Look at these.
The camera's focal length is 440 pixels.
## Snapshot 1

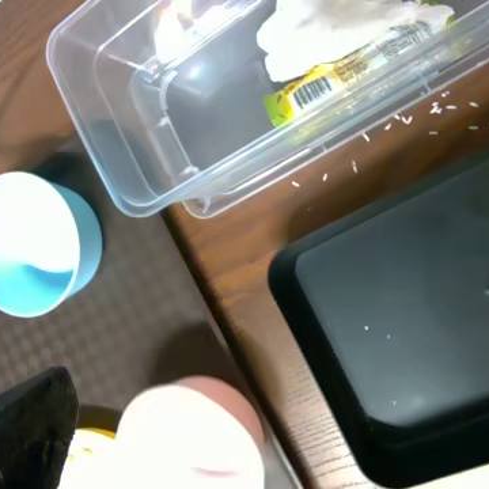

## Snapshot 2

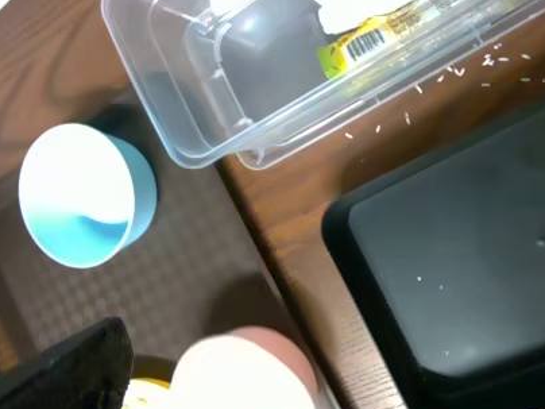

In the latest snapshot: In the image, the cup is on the left.
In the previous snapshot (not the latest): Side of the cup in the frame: left.
